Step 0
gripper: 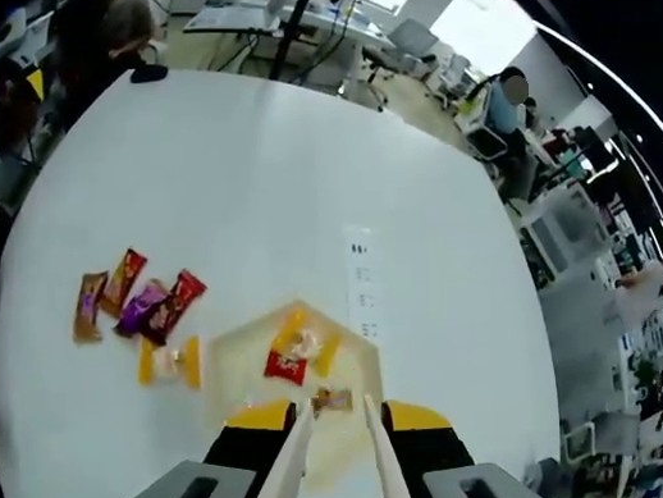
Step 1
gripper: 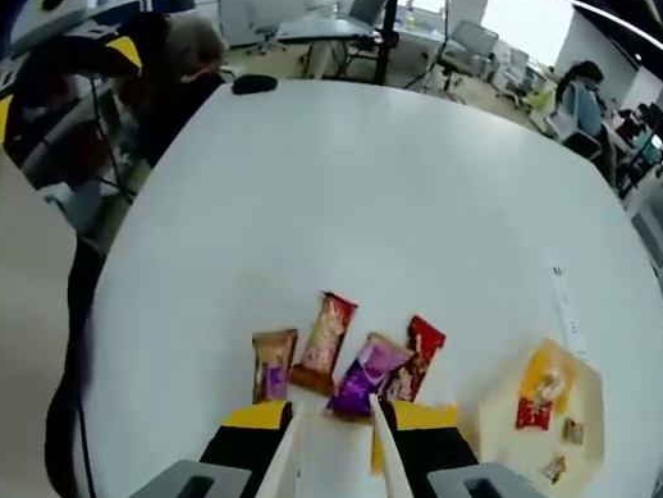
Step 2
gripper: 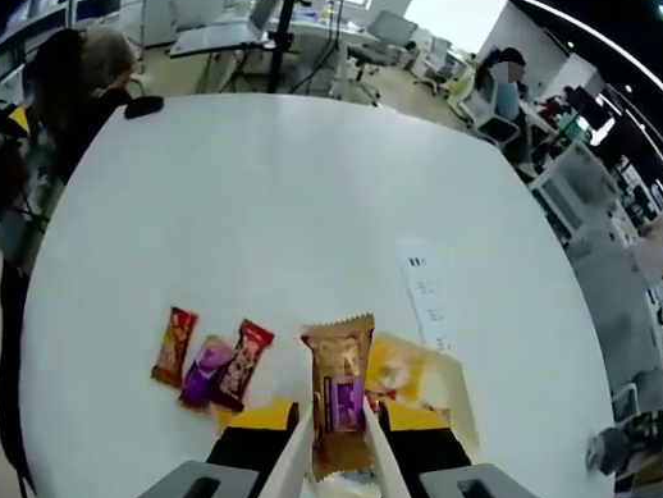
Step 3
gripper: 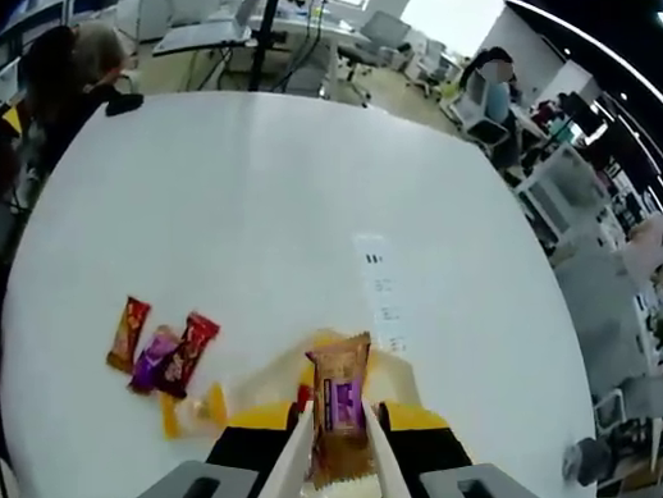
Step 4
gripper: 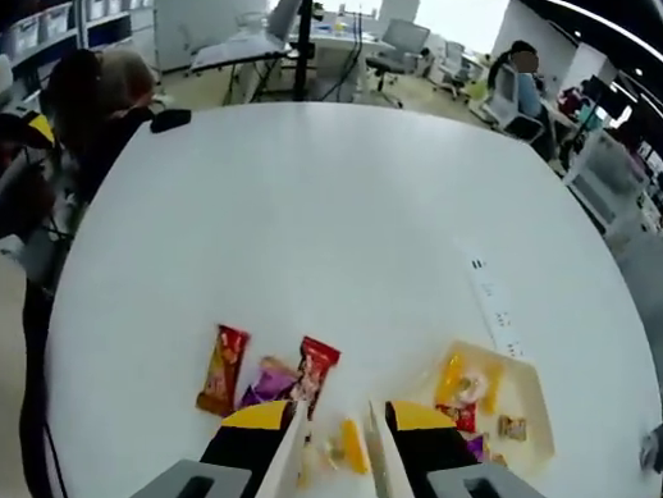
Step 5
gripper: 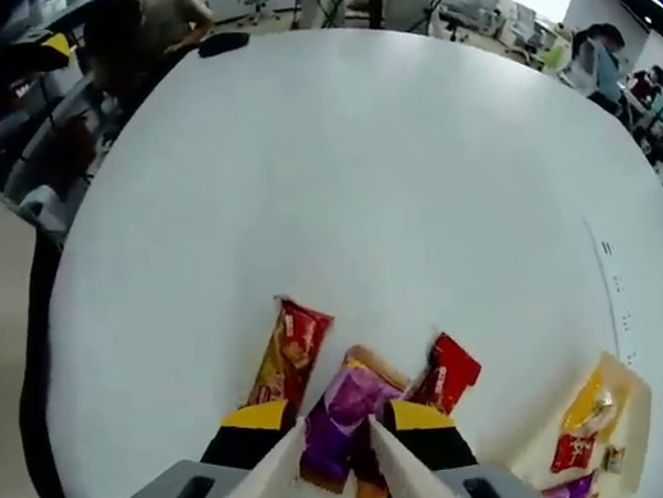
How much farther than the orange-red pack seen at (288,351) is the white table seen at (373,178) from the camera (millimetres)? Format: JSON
{"estimate_mm": 70}

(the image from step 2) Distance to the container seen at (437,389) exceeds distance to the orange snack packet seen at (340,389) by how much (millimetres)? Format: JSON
{"estimate_mm": 158}

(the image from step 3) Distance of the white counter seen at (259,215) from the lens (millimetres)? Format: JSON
{"estimate_mm": 371}

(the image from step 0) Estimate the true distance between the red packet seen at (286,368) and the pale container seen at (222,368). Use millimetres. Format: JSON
{"estimate_mm": 72}

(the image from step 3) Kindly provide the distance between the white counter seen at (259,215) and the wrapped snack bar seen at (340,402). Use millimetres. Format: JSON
{"estimate_mm": 304}

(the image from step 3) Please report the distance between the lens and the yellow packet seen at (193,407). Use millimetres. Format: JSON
{"estimate_mm": 203}

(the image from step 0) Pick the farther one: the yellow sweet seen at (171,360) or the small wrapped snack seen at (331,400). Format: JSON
{"estimate": "small wrapped snack"}

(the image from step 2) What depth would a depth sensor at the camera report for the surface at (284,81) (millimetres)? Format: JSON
{"estimate_mm": 2331}

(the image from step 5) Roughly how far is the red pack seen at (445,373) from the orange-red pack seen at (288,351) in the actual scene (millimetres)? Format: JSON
{"estimate_mm": 89}

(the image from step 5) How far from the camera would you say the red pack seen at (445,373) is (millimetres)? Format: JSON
{"estimate_mm": 132}

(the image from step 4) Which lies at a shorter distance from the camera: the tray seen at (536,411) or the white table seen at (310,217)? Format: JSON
{"estimate": "tray"}

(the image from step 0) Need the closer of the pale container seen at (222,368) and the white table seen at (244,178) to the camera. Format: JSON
{"estimate": "pale container"}

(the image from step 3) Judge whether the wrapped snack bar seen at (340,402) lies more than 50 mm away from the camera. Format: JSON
{"estimate": true}

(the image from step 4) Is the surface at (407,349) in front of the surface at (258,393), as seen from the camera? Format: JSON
{"estimate": false}

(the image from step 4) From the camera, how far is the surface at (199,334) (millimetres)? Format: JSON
{"estimate_mm": 235}

